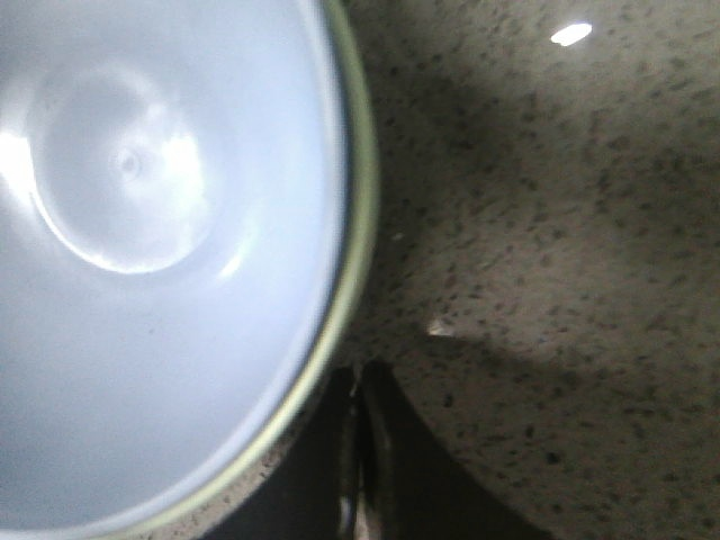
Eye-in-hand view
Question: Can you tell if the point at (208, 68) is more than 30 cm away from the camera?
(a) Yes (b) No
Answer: b

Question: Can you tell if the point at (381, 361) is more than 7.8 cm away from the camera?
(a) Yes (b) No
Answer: a

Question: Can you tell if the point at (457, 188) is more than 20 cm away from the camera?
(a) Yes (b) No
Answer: b

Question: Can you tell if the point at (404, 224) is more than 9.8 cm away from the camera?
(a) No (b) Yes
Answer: b

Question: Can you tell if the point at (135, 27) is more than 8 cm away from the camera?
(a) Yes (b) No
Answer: a

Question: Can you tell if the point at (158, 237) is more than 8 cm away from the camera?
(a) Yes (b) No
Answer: a

